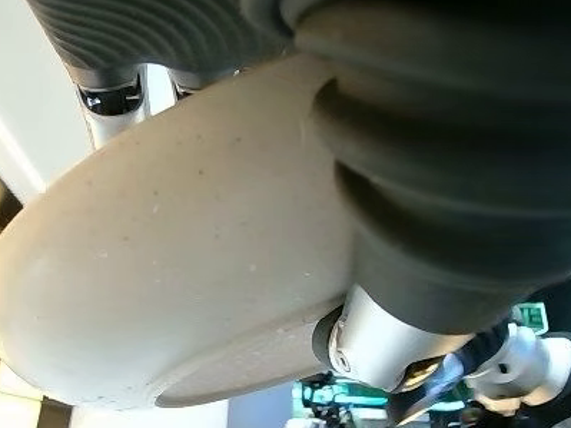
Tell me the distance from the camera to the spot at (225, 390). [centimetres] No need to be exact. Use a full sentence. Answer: Seen from the camera, the spot at (225, 390) lies at a depth of 20cm.
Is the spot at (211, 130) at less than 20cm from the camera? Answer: yes
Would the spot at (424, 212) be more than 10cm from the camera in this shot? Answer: no
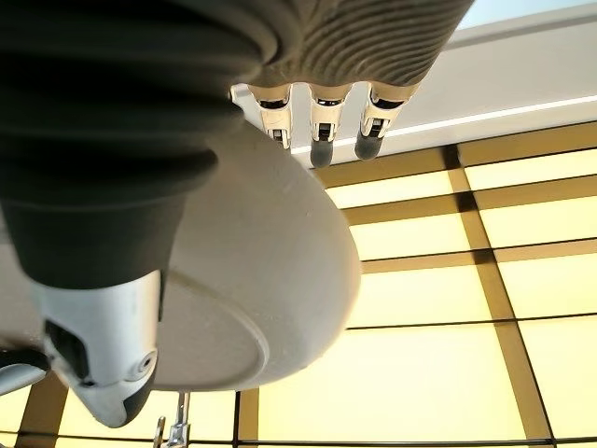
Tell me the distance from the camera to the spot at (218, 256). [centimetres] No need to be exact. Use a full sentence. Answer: Seen from the camera, the spot at (218, 256) lies at a depth of 11cm.
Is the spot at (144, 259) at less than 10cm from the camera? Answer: yes
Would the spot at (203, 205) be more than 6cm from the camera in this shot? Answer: yes
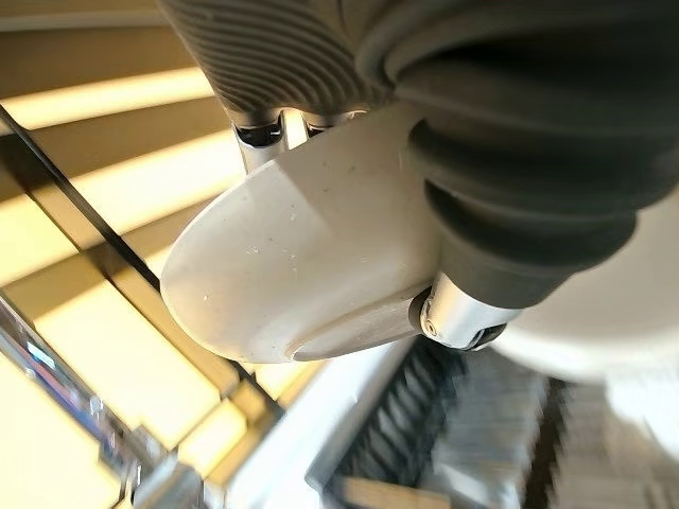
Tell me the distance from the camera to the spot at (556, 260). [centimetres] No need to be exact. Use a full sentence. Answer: Seen from the camera, the spot at (556, 260) lies at a depth of 6cm.
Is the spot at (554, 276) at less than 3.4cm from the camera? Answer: no
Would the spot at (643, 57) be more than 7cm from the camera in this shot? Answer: no
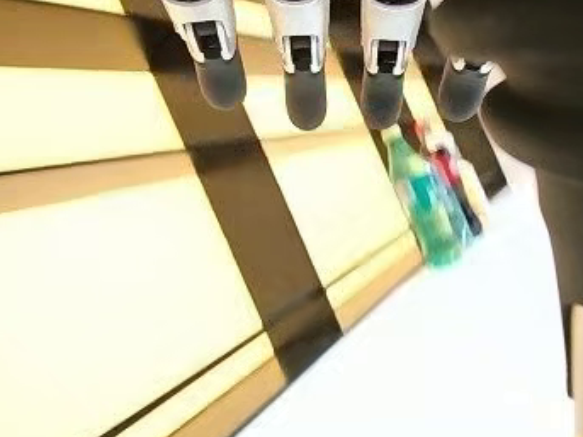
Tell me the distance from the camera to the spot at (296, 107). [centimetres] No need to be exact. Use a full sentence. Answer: Seen from the camera, the spot at (296, 107) lies at a depth of 21cm.
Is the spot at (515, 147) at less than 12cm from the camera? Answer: yes
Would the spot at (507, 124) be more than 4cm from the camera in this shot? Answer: yes
